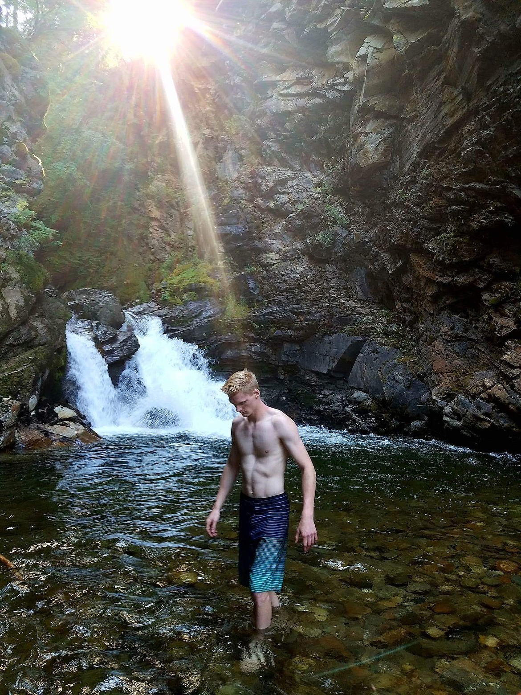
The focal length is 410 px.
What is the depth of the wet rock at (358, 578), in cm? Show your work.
Edges: (340, 576), (373, 585)
Actual size ≈ 34.7 cm
Size in the image = √((373 − 340)² + (585 − 576)²) = 34 px
Distance from the camera = focal length × actual size / size in the image = 410 × 34.7 / 34 = 418.4 cm
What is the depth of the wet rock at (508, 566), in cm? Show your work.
Edges: (495, 565), (518, 567)
Actual size ≈ 25.4 cm
Size in the image = √((518 − 495)² + (567 − 565)²) = 23 px
Distance from the camera = focal length × actual size / size in the image = 410 × 25.4 / 23 = 452.8 cm
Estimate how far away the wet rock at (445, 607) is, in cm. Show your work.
Edges: (432, 608), (455, 609)
Actual size ≈ 20.7 cm
Size in the image = √((455 − 432)² + (609 − 608)²) = 23 px
Distance from the camera = focal length × actual size / size in the image = 410 × 20.7 / 23 = 369.0 cm
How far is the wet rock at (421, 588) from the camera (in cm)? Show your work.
Edges: (407, 585), (431, 590)
Actual size ≈ 23.3 cm
Size in the image = √((431 − 407)² + (590 − 585)²) = 25 px
Distance from the camera = focal length × actual size / size in the image = 410 × 23.3 / 25 = 382.1 cm
